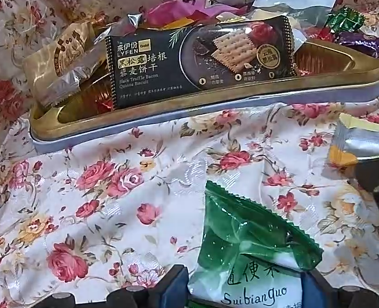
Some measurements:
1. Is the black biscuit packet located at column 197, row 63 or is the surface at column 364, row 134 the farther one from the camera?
black biscuit packet located at column 197, row 63
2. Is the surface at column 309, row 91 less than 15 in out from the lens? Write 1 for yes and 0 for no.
1
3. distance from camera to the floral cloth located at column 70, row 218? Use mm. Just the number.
212
